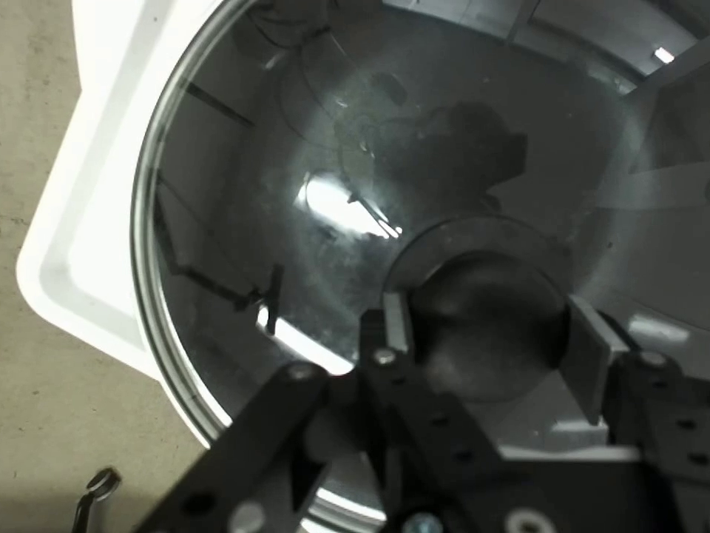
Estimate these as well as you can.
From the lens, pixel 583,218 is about 21.0 centimeters away.
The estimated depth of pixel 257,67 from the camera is 21.1 centimeters.
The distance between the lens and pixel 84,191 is 33.6 centimeters.
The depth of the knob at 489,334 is 15.3 centimeters.
